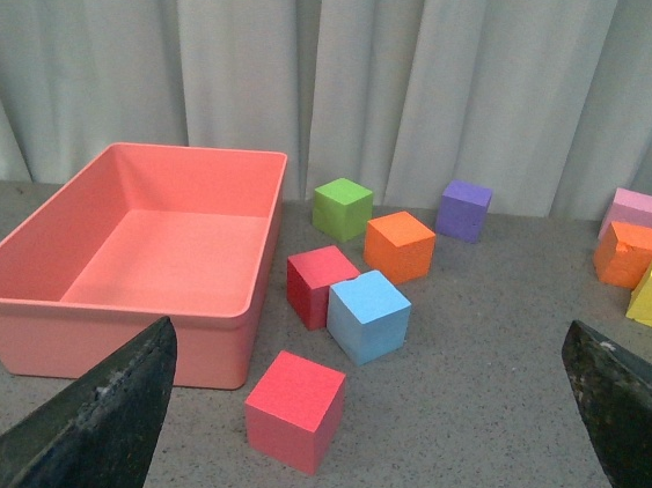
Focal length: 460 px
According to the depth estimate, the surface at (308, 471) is 349 mm from the camera.
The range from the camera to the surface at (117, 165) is 624 mm.
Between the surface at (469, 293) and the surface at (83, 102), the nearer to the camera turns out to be the surface at (469, 293).
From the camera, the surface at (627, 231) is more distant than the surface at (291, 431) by 251 mm.
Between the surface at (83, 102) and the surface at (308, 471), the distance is 615 mm.
